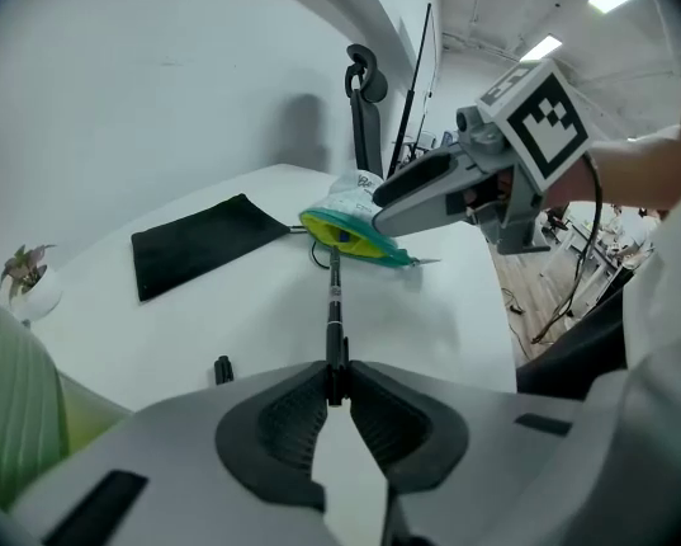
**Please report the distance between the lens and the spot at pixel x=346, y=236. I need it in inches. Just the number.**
9.4

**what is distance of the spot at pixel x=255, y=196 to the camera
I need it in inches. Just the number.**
13.5

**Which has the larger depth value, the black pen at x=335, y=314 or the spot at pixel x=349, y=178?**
spot at pixel x=349, y=178

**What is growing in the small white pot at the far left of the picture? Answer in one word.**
Plant

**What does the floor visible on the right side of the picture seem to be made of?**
Wood or wood-look planks

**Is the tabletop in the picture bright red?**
No, the tabletop is white.

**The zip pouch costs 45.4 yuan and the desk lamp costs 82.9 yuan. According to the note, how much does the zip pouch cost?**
The zip pouch costs 45.4 yuan.

